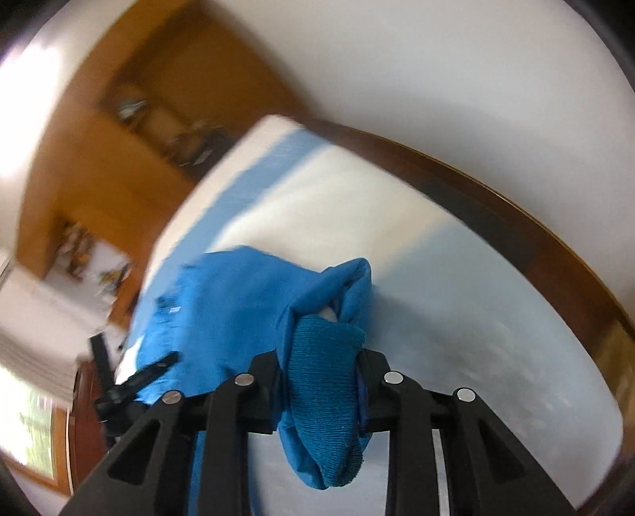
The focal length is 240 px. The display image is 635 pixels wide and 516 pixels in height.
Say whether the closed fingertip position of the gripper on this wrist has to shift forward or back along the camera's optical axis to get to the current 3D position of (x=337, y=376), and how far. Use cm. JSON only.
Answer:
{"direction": "back", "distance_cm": 3.8}

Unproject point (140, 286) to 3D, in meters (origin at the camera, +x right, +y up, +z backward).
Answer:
(-1.848, -0.186, -2.094)

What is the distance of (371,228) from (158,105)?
95.24 inches

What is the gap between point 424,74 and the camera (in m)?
0.589

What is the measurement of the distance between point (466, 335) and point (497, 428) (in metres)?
0.130

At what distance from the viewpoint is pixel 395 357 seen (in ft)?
0.617

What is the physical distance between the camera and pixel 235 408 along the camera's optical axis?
0.207 feet

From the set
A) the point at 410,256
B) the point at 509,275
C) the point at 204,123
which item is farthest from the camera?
the point at 204,123

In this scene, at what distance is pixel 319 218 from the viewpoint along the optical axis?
13.46 inches

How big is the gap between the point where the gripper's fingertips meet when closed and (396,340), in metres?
0.097

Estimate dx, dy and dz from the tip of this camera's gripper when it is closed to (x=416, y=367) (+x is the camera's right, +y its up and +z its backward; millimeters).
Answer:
(79, -42, -43)

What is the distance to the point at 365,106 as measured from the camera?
121.6cm

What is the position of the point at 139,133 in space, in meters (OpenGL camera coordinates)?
(-1.628, 1.243, -1.553)

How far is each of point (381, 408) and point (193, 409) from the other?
2.49 inches

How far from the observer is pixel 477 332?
0.508 ft

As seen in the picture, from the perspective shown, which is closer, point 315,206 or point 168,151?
point 315,206

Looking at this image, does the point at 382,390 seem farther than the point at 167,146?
No

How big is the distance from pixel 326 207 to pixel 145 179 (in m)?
2.044

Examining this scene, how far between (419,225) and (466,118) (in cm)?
72.9

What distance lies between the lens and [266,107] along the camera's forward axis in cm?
217.5

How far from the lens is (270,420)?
6.5cm

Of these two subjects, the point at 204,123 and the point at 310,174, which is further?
the point at 204,123

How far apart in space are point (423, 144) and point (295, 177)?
0.940 meters

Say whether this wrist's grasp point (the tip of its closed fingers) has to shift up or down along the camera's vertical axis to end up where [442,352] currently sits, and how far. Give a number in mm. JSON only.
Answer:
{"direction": "down", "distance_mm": 28}

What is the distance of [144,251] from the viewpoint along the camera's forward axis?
1.933 metres

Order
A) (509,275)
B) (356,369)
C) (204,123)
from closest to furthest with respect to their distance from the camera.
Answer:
(356,369) < (509,275) < (204,123)

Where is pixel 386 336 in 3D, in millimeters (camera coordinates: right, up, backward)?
(61, -59, -203)
